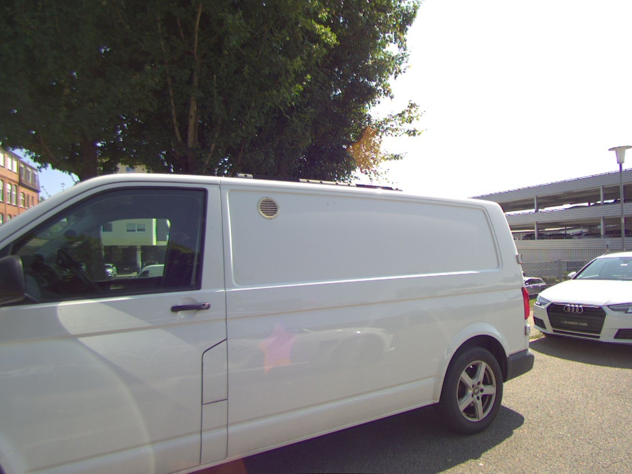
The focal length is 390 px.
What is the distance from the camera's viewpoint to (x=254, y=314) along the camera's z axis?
2382 mm

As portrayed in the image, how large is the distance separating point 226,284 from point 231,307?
13 centimetres

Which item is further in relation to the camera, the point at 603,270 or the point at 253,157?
the point at 603,270

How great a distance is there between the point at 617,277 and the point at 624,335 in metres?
2.82

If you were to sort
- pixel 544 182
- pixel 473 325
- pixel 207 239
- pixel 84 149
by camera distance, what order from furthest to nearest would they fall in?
pixel 544 182 → pixel 84 149 → pixel 473 325 → pixel 207 239

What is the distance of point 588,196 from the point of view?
151ft

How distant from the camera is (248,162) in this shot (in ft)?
21.4

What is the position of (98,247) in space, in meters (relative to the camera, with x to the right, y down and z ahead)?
(-1.18, 0.05, 2.20)

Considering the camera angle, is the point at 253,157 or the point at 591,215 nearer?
the point at 253,157

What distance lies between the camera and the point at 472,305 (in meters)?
3.21

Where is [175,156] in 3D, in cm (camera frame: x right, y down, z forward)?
(-212, -117, 607)

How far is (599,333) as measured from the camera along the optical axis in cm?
519

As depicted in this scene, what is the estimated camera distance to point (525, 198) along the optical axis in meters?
48.6

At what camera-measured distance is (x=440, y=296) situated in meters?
3.07

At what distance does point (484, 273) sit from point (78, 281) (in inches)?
119

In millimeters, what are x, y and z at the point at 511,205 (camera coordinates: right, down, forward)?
(28293, -4397, 54673)

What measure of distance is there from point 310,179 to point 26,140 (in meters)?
4.39

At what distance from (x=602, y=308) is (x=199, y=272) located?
18.8 ft

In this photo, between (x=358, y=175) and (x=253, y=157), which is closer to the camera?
(x=253, y=157)

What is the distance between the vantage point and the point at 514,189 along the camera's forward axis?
157 feet

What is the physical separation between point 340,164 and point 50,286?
602 cm

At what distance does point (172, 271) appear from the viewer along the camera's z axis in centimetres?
369

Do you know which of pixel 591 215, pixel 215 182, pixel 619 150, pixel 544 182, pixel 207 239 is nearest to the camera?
pixel 207 239
